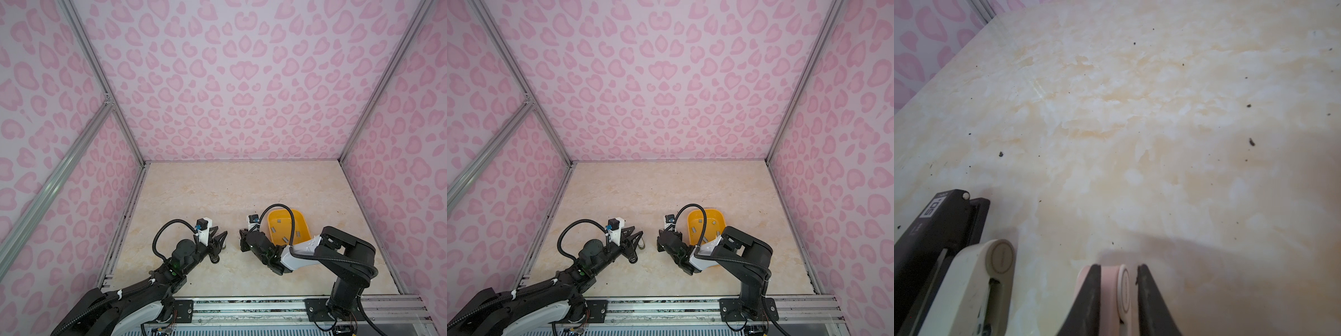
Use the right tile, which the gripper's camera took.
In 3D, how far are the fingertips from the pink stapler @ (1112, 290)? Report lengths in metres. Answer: 0.009
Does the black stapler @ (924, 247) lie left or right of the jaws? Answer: left
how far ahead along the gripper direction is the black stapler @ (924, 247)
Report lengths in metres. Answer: 0.037
